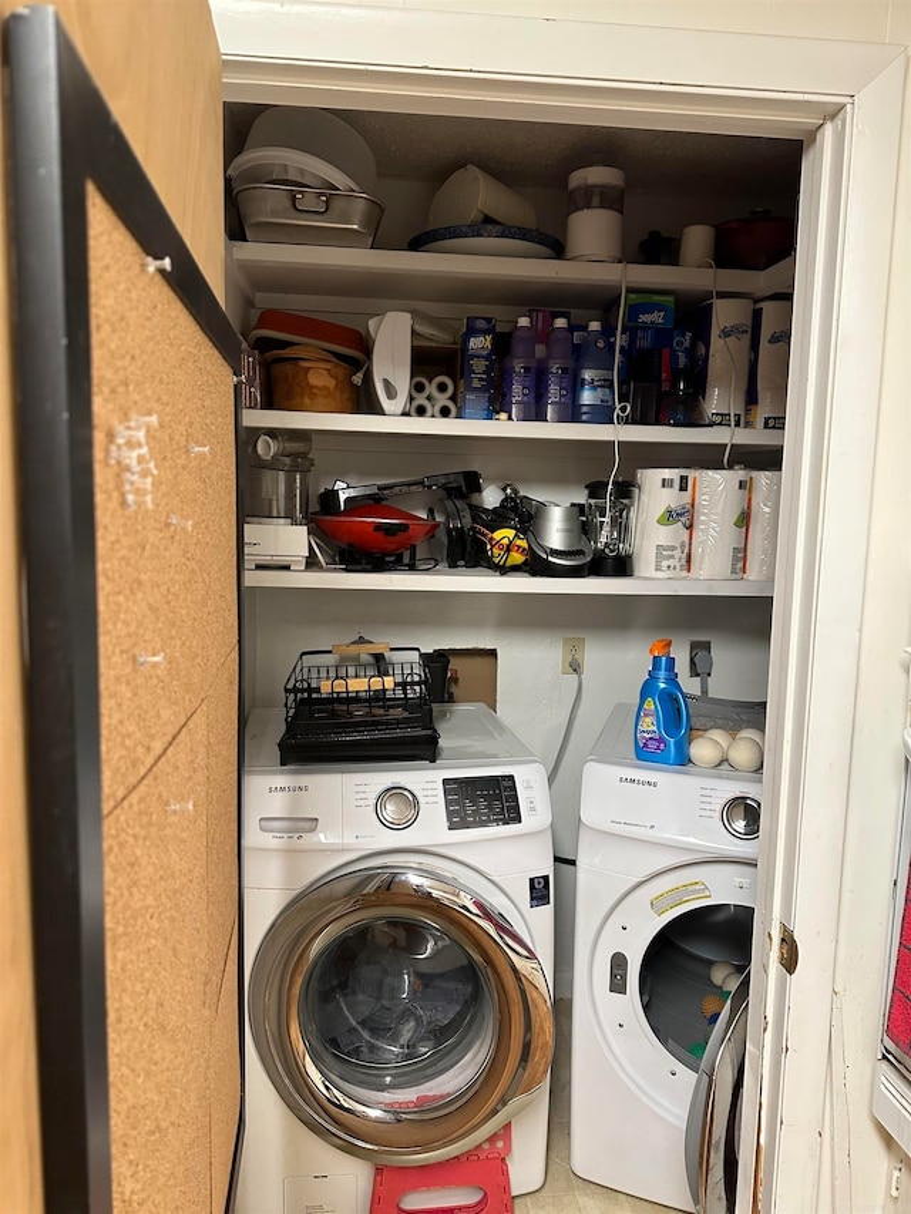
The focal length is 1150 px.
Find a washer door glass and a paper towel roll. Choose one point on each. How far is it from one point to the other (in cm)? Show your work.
Washer door glass: pixel (399, 1014), depth ≈ 232.4 cm
Paper towel roll: pixel (769, 365), depth ≈ 244.6 cm
Difference across the image ≈ 155.4 cm
Depth difference = 244.6 − 232.4 = 12.2 cm
Straight-line distance = √(difference across the image² + depth difference²) = √(155.4² + 12.2²) = 155.9 cm
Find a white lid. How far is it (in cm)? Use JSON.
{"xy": [316, 140], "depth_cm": 237.6}
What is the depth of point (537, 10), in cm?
153.3
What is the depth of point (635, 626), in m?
2.879
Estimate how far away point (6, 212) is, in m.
0.938
